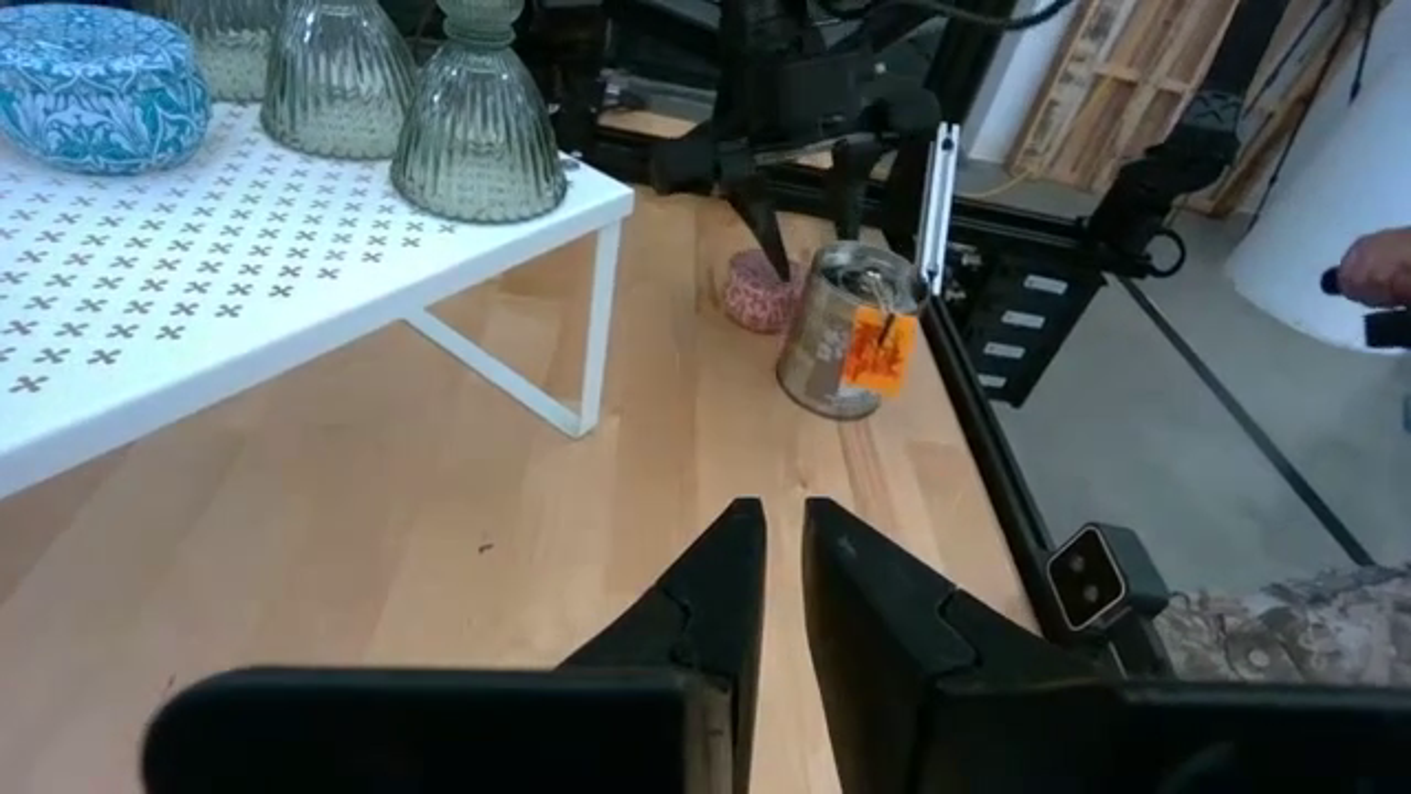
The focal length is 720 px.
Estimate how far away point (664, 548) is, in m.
0.371
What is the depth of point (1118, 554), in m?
0.354
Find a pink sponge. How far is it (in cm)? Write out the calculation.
Pixel: (761, 298)
Opposite edges: (748, 327), (770, 264)
Apparent span = √((770 − 748)² + (327 − 264)²) = 67 px
Actual span ≈ 4.9 cm
Depth = focal length × actual span / apparent span = 720 × 4.9 / 67 = 52.7 cm
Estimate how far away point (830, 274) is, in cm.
44.8
